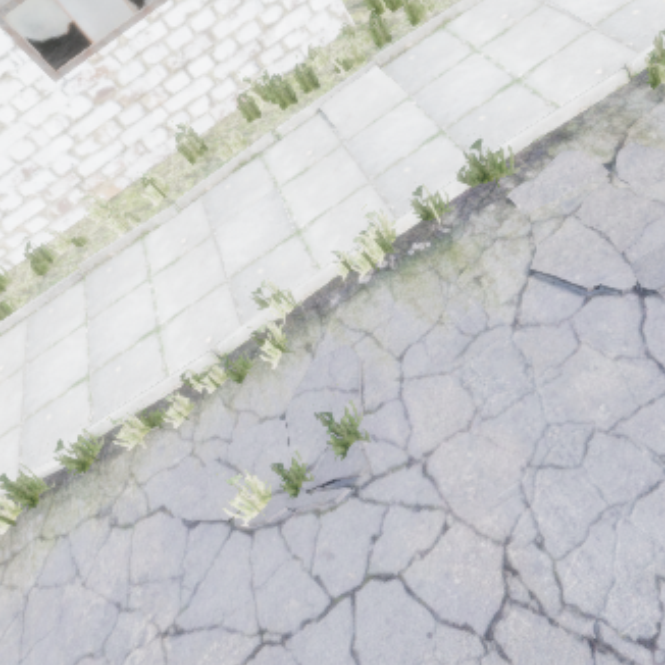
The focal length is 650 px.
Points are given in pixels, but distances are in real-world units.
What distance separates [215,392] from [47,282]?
14.9 feet

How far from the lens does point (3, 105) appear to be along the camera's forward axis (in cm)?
912

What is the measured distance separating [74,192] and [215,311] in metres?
4.26

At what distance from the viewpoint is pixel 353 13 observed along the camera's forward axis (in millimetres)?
9952

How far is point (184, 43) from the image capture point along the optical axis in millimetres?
9223

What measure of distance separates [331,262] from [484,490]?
9.64 ft

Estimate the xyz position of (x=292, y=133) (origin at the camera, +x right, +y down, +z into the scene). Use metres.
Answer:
(-0.51, -2.73, 8.80)

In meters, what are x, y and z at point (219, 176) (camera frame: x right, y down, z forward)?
(-1.51, -2.16, 8.95)

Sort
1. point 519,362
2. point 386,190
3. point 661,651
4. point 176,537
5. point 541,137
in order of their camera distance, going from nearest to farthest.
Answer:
point 661,651 < point 519,362 < point 176,537 < point 541,137 < point 386,190

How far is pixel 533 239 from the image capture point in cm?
567

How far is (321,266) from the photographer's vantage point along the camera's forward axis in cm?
695

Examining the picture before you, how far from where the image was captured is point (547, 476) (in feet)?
14.7

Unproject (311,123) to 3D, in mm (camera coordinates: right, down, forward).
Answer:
(-260, -2851, 8708)

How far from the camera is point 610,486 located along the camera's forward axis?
166 inches

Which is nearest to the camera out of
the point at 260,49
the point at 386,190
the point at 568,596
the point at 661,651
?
the point at 661,651

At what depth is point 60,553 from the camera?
6.54 metres

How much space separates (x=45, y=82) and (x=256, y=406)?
5.91m

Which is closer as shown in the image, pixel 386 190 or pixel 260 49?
pixel 386 190

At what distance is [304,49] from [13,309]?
5.76m

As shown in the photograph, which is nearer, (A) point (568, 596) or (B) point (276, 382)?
(A) point (568, 596)

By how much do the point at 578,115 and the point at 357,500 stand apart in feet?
14.0

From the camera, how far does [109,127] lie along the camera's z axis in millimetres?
9701

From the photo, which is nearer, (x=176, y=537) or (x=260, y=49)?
(x=176, y=537)
